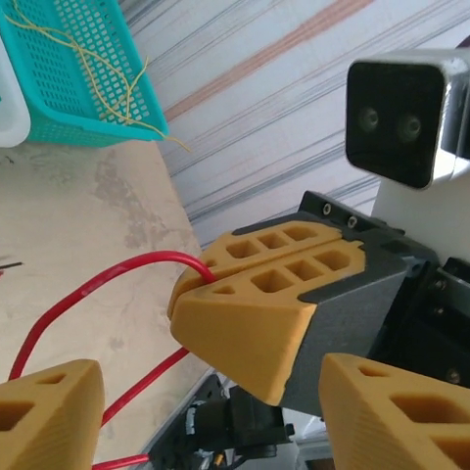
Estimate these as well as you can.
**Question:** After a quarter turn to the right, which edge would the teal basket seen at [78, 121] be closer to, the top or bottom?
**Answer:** top

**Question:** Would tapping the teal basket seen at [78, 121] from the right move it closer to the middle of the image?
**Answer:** no

